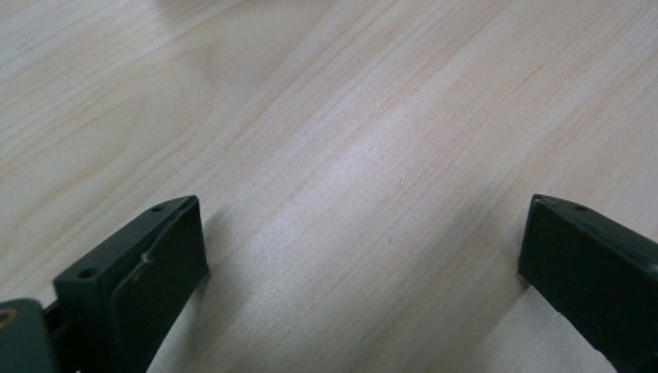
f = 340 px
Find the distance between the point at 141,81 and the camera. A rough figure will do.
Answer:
About 12 cm
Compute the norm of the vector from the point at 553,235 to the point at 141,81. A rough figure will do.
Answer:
About 13 cm
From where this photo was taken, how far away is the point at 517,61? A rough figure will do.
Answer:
About 12 cm
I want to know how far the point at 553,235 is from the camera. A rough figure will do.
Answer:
About 8 cm
